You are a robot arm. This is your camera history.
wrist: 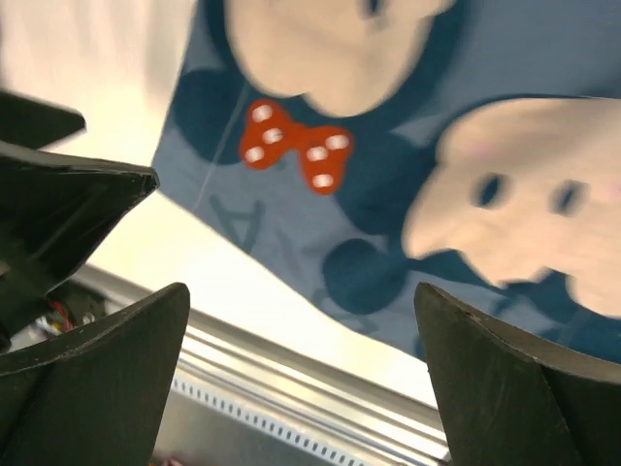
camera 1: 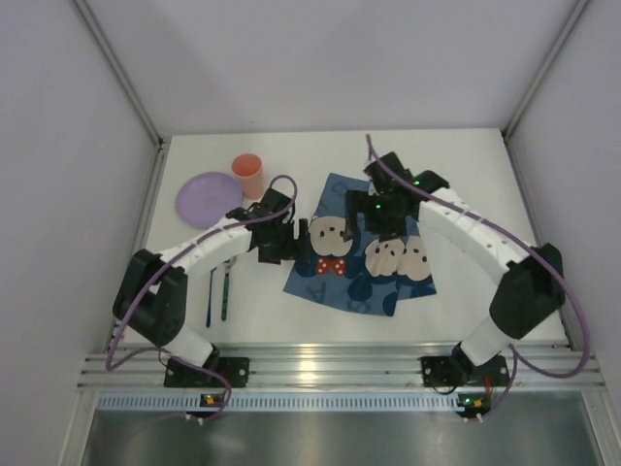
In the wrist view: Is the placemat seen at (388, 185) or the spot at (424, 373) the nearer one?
placemat seen at (388, 185)
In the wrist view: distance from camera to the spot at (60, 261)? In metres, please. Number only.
0.190
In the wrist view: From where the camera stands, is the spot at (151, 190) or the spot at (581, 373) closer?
spot at (581, 373)
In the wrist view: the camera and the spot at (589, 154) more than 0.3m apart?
nope
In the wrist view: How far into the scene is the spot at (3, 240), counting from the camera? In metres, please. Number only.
0.165
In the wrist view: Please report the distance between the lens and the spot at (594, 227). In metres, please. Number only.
0.227
